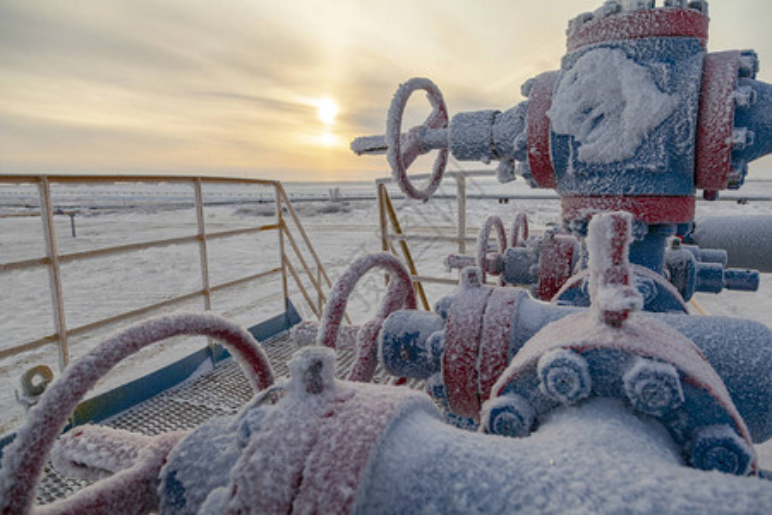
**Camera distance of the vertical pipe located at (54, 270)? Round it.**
280 cm

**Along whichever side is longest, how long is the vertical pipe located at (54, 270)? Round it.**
100 cm

